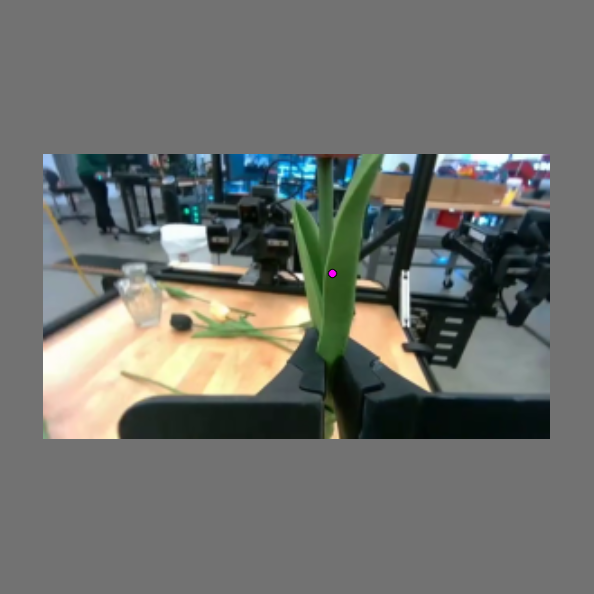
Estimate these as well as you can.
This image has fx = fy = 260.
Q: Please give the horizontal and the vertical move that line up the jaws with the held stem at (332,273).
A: Shift 0.0 cm right and 3.6 cm up.
